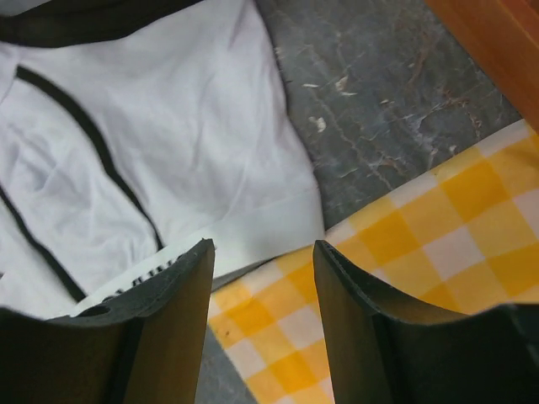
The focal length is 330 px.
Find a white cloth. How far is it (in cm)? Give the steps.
Position in the image: (182, 96)
Opposite edges: (115, 40), (162, 264)
Apparent size = sqrt((162 - 115)^2 + (264 - 40)^2) = 229 px
Physical size: about 14.9 cm
Depth = focal length * physical size / apparent size = 330 * 14.9 / 229 = 21.5 cm
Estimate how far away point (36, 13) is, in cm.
20.9
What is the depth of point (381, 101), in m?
0.186
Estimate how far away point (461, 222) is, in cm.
18.1
